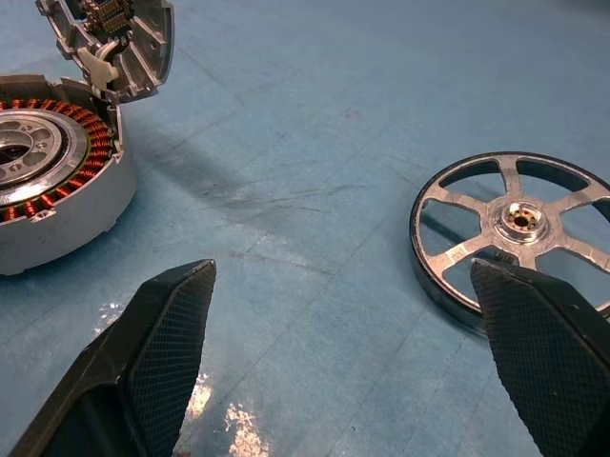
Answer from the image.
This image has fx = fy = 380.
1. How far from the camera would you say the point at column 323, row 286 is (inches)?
6.1 inches or so.
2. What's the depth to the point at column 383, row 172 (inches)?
It's about 7.9 inches away.
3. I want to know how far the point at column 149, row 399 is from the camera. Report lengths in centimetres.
Its depth is about 6.3 centimetres.
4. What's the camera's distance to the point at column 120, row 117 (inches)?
Around 6.2 inches.
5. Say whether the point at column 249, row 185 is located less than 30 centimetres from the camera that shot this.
Yes
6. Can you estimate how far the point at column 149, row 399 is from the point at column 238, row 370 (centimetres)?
Roughly 7.2 centimetres.
